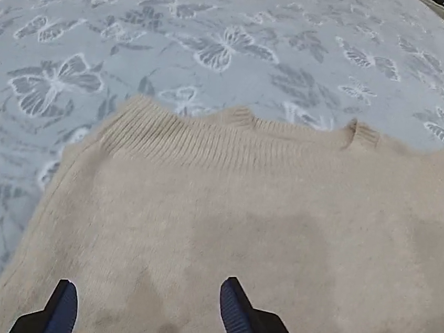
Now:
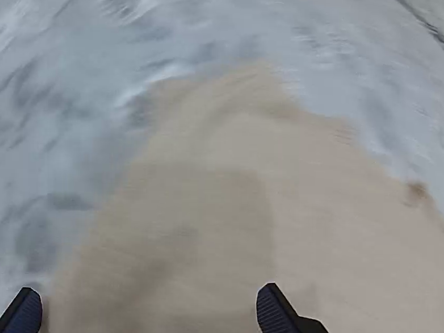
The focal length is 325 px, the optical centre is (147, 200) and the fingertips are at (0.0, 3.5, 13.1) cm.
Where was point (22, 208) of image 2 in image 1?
out of view
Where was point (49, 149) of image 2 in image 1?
[0, 224]
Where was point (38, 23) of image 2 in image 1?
out of view
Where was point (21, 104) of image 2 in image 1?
out of view
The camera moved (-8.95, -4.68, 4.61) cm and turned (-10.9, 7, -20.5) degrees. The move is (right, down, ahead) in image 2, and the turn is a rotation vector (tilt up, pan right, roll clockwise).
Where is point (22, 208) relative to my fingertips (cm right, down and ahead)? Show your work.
Same point in image 1: out of view, so can't triangulate
Depth by eye ≈ 17.9 cm
Right of the camera ≈ -7.2 cm
Down from the camera ≈ 0.4 cm
From the fingertips = (right, down, depth) − fingertips = (-7.2, 0.4, 17.9) − (0.0, 3.5, 13.1) = (-7.2, -3.1, 4.8) cm
Between the fingers? no
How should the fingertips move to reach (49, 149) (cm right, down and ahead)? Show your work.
Same point in image 1: (0, 224)
Lens distortion: too large to triangulate
Depth by eye ≈ 19.7 cm
Right of the camera ≈ -6.2 cm
Down from the camera ≈ -3.2 cm
From the fingertips = (right, down, depth) − fingertips = (-6.2, -3.2, 19.7) − (0.0, 3.5, 13.1) = (-6.2, -6.7, 6.6) cm
Between the fingers? no
